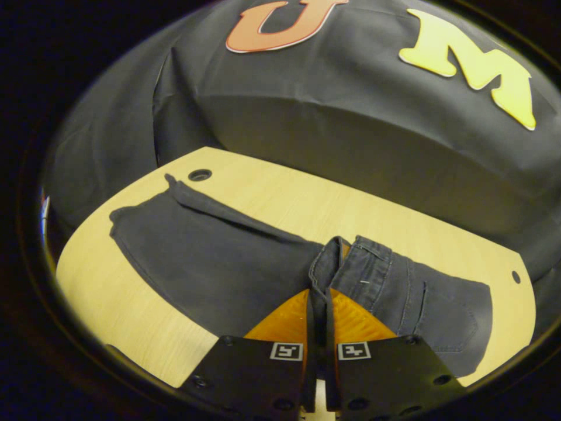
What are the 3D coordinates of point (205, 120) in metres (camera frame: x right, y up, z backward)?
(-0.227, 0.286, -0.446)

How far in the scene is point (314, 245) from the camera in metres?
0.23

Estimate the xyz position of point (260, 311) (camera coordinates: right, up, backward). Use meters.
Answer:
(-0.023, -0.105, -0.149)

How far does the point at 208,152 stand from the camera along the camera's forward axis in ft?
1.62

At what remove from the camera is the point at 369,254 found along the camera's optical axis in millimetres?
179

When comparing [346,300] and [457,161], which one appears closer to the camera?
[346,300]

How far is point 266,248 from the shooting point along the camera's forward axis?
223 mm

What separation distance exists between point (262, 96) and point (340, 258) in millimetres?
392

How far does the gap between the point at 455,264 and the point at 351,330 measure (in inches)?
13.03

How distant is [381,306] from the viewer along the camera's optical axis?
0.426 ft

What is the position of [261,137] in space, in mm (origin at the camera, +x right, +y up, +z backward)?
(-53, 200, -420)

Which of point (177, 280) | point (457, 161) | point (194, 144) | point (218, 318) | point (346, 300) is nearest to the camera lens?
point (346, 300)

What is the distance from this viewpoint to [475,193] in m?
0.25

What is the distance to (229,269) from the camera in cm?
19.3

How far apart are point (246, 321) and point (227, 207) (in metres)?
0.20

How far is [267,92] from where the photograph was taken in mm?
327

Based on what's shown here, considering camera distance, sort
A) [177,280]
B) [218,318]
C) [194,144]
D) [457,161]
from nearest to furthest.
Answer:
[218,318] → [177,280] → [457,161] → [194,144]

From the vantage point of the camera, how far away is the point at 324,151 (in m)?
0.38

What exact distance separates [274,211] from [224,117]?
0.33m

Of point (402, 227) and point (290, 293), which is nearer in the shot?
point (290, 293)

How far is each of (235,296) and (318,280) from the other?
0.09 meters

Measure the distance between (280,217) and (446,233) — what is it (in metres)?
0.38
